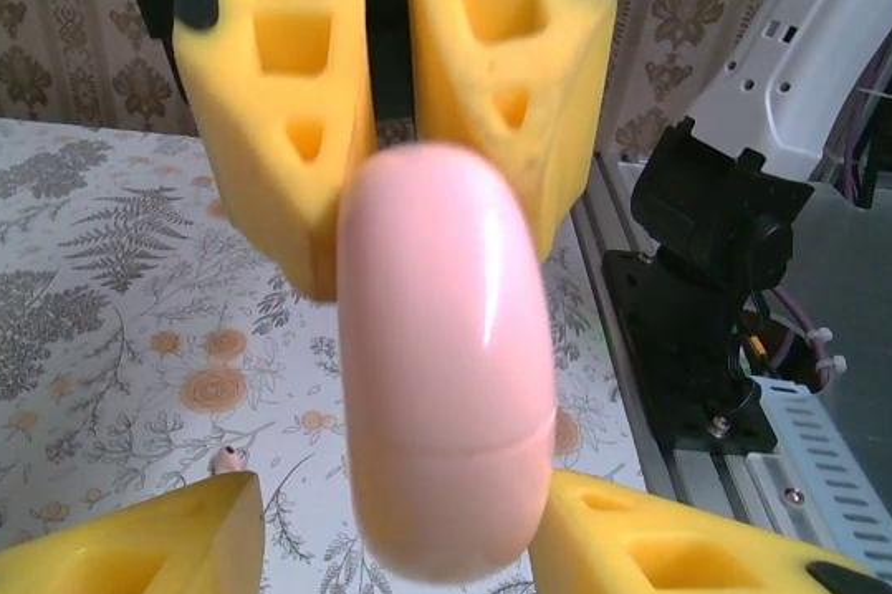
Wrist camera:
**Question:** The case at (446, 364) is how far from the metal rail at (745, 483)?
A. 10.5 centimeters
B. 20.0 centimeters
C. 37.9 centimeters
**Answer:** C

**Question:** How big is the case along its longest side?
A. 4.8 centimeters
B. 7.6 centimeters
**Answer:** A

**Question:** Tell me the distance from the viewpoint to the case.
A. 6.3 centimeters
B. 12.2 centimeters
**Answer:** A

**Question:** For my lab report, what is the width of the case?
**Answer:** 2.2 centimeters.

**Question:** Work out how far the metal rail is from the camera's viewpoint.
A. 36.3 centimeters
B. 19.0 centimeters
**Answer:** A

